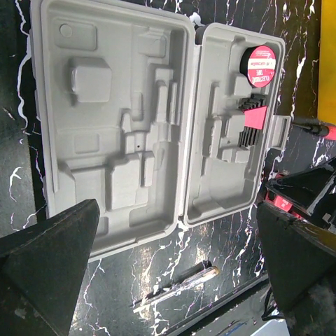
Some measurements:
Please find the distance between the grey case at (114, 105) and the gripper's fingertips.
That's about 11.1 centimetres.
